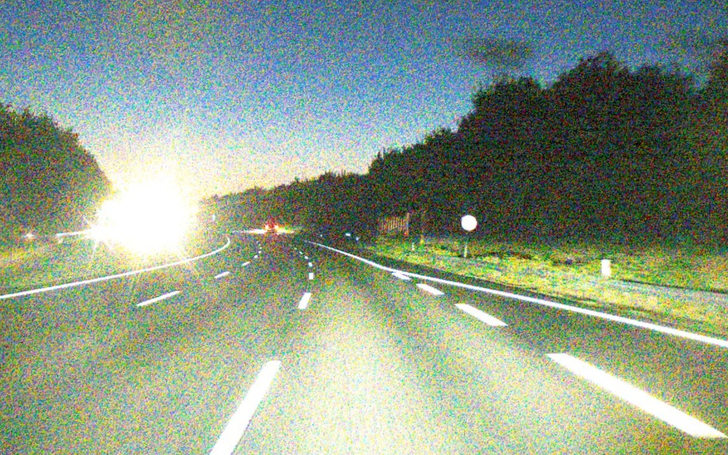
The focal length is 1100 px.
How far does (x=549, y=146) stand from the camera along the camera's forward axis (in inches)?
2142

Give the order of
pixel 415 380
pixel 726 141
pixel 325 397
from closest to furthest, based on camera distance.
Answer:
pixel 325 397, pixel 415 380, pixel 726 141

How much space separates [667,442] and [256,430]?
326 centimetres

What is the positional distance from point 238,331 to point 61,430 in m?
9.39

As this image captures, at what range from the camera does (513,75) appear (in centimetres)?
6707

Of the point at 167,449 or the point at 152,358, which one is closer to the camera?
the point at 167,449

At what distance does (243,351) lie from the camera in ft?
48.7

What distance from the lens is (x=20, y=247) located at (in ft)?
128

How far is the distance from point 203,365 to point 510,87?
56111mm

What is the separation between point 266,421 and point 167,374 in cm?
348

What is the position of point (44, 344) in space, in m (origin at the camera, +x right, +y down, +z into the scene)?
(-4.47, 1.57, 15.40)

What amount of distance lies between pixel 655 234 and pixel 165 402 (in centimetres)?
2823

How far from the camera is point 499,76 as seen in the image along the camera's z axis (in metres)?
70.6

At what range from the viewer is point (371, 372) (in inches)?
503

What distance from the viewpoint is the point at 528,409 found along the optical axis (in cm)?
1009

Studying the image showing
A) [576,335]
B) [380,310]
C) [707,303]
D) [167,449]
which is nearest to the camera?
[167,449]

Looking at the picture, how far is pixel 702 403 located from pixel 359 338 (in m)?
7.58

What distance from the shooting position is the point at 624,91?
44.4 meters

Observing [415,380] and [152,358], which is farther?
[152,358]

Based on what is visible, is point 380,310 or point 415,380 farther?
point 380,310

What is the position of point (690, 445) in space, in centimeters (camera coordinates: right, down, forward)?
(247, 158, 821)

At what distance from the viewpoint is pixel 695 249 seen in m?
33.0

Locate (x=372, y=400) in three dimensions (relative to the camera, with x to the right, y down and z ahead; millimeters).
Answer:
(79, 1569, 10423)
